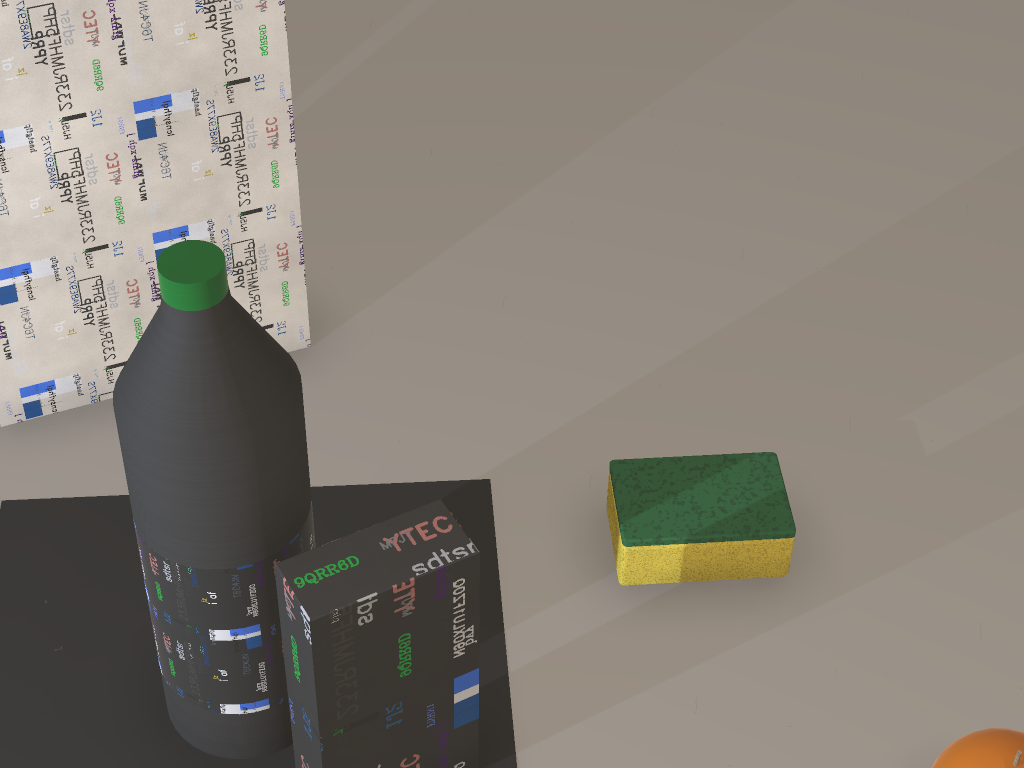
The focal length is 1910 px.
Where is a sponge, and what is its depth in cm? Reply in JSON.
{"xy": [699, 518], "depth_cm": 110.2}
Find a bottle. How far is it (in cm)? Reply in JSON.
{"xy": [215, 501], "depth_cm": 88.5}
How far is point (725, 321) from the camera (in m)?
1.287
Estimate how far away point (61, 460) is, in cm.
118.4
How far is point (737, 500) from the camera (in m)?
1.113
